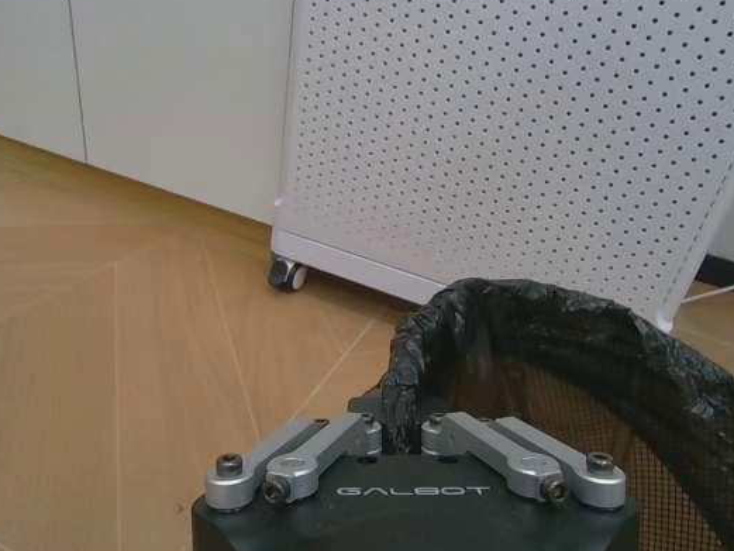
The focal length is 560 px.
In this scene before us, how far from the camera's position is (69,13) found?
870mm

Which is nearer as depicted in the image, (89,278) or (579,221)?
(579,221)

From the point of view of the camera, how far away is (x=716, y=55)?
53.5 centimetres

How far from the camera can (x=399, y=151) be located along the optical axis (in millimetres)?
703

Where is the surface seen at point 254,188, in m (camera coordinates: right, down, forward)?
(-0.176, -0.137, 0.871)

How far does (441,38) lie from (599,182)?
242mm

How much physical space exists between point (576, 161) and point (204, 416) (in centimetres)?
50.9

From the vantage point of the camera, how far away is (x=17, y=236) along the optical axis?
893 mm

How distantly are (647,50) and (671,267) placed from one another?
0.241 metres

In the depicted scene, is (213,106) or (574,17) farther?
(213,106)

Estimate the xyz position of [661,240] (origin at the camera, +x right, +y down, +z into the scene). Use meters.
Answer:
(0.334, -0.040, 0.624)

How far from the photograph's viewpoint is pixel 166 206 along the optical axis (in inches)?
42.06

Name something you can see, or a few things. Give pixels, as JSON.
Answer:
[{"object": "bin", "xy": [576, 399]}]

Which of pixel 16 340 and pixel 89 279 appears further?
pixel 89 279

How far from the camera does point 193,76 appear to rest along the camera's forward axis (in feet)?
2.726

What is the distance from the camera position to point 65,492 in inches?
20.20

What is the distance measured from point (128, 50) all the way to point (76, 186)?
352mm

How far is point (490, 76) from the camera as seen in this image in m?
0.624
